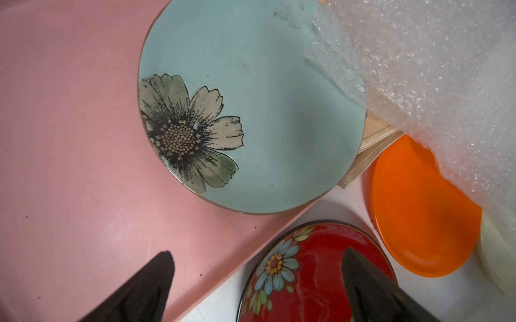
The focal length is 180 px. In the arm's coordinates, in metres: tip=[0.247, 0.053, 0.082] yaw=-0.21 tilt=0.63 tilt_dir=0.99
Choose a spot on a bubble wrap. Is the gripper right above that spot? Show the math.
Bubble wrap: at (432, 52)
Spot straight below the gripper: (237, 227)
Offset right in the picture ≈ 0.159 m
Offset up in the picture ≈ 0.141 m
Picture right, in the arm's axes = (cos(yaw), sin(yaw)) = (cos(-0.21), sin(-0.21)) = (0.978, -0.208)
Picture up, in the arm's axes = (-sin(yaw), cos(yaw)) = (0.208, 0.978)
Move = offset right × picture right + offset up × picture up = 0.159 × (0.978, -0.208) + 0.141 × (0.208, 0.978) = (0.185, 0.105) m
Goal = tip + move = (0.247, 0.053) + (0.185, 0.105) = (0.432, 0.158) m
Length of the move = √(0.185² + 0.105²) = 0.213 m
Lined up (within 0.02 m)? 0.213 ≥ 0.02, so no
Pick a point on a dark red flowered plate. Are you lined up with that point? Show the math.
Dark red flowered plate: at (294, 289)
Spot straight below the gripper: (237, 227)
Offset right in the picture ≈ 0.055 m
Offset up in the picture ≈ -0.055 m
Picture right, in the arm's axes = (cos(yaw), sin(yaw)) = (cos(-0.21), sin(-0.21)) = (0.978, -0.208)
Picture up, in the arm's axes = (-sin(yaw), cos(yaw)) = (0.208, 0.978)
Move = offset right × picture right + offset up × picture up = 0.055 × (0.978, -0.208) + (-0.055) × (0.208, 0.978) = (0.042, -0.065) m
Goal = tip + move = (0.247, 0.053) + (0.042, -0.065) = (0.289, -0.012) m
Length of the move = √(0.042² + (-0.065)²) = 0.077 m
Lined up (within 0.02 m)? 0.077 ≥ 0.02, so no
